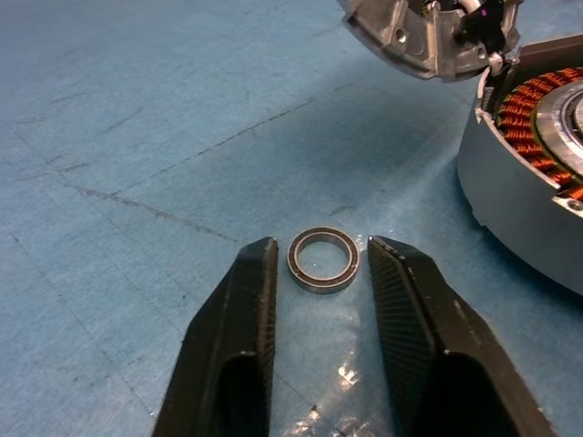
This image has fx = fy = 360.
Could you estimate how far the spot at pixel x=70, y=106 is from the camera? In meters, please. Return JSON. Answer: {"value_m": 0.171}
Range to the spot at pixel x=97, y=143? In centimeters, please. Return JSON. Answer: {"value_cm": 15.1}
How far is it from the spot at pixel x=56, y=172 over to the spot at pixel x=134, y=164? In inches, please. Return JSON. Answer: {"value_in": 1.2}
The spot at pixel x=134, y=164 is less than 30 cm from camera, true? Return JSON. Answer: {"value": true}
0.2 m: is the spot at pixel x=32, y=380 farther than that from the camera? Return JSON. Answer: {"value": false}
